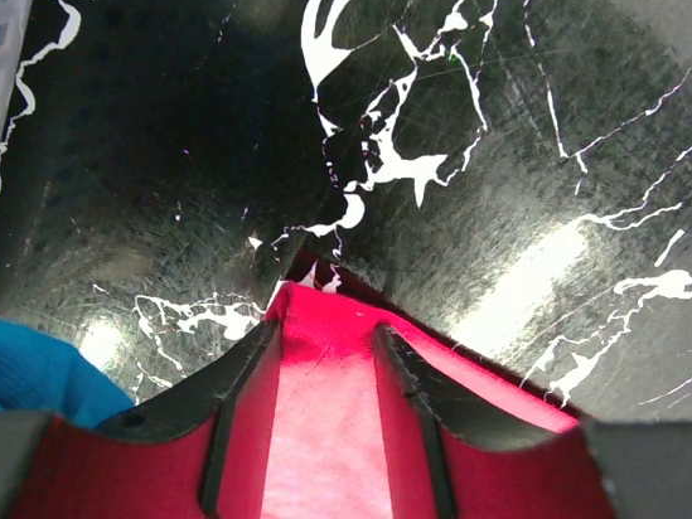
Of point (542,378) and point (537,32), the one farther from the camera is point (542,378).
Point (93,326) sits 154 mm from the camera.
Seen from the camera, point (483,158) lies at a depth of 124 mm.
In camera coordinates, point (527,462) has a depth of 42 mm.
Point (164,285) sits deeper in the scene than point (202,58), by 31 mm.
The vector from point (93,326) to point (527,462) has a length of 148 mm.
